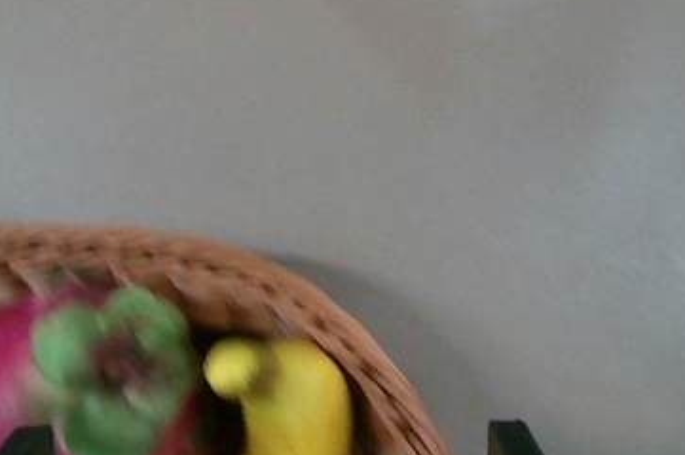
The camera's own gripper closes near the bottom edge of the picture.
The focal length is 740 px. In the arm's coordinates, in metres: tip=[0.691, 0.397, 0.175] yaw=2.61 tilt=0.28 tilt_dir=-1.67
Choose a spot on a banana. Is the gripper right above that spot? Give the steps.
Banana: at (289, 387)
Going straight down, the gripper lands at: (324, 375)
Gap right in the image ≈ -0.012 m
Gap up in the image ≈ -0.003 m
Image right, in the arm's axes = (cos(yaw), sin(yaw)) = (cos(2.61), sin(2.61)) = (-0.862, 0.507)
Image up, in the arm's axes = (-sin(yaw), cos(yaw)) = (-0.507, -0.862)
Move = gap right × image right + gap up × image up = -0.012 × (-0.862, 0.507) + (-0.003) × (-0.507, -0.862) = (0.012, -0.003) m
New position = tip + move = (0.691, 0.397) + (0.012, -0.003) = (0.703, 0.394) m
Length of the move = √(0.012² + (-0.003)²) = 0.012 m
Lined up (within 0.02 m)? 0.012 < 0.02, so yes
